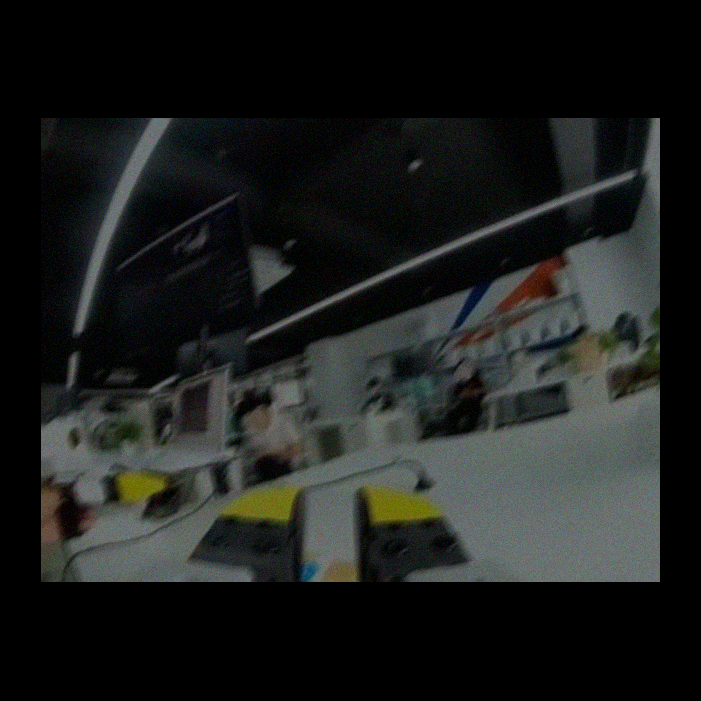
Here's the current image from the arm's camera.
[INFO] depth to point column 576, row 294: 15.0 ft.
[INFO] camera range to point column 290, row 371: 21.2 ft.
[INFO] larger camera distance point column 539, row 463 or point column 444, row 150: Point column 444, row 150.
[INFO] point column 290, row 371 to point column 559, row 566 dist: 21.1 ft.
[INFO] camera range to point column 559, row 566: 0.7 ft.
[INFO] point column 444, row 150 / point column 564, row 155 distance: 5.6 ft.
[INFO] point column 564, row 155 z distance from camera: 9.5 ft.
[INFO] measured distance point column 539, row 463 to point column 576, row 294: 18.0 ft.
